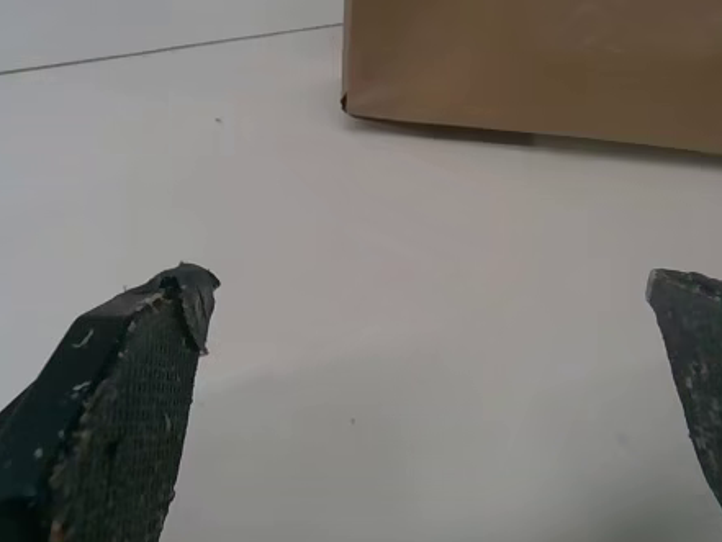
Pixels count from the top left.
The estimated depth of the spot at (264, 63) from the camera is 25.2 centimeters.
When the spot at (521, 185) and the spot at (103, 372) are compared by distance to the camera, the closer is the spot at (103, 372).
The spot at (685, 305) sits 9.1 centimeters from the camera.
From where the picture was taken, the spot at (136, 58) is about 25.9 centimeters away.
